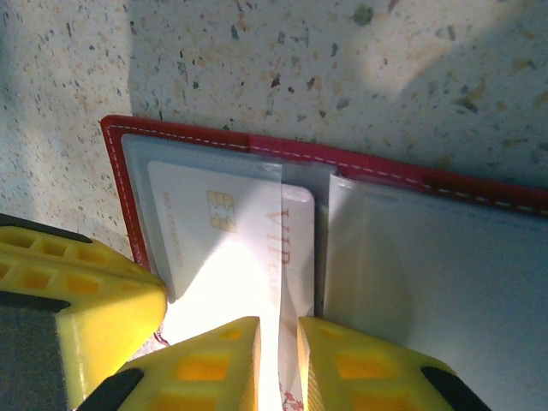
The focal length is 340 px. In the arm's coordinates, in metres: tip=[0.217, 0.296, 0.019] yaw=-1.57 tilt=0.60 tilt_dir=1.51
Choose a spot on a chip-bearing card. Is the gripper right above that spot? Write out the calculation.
Chip-bearing card: pixel (214, 231)
Spot straight below the gripper: (288, 323)
Error right in the image ≈ -0.025 m
Error up in the image ≈ 0.023 m
Image right, in the arm's axes = (cos(yaw), sin(yaw)) = (cos(-1.57), sin(-1.57)) = (0.001, -1.000)
Image up, in the arm's axes = (-sin(yaw), cos(yaw)) = (1.000, 0.001)
Move = error right × image right + error up × image up = -0.025 × (0.001, -1.000) + 0.023 × (1.000, 0.001) = (0.023, 0.025) m
Goal = tip + move = (0.217, 0.296) + (0.023, 0.025) = (0.240, 0.321) m
Length of the move = √(0.023² + 0.025²) = 0.034 m
Lined up (within 0.02 m)? 0.034 ≥ 0.02, so no
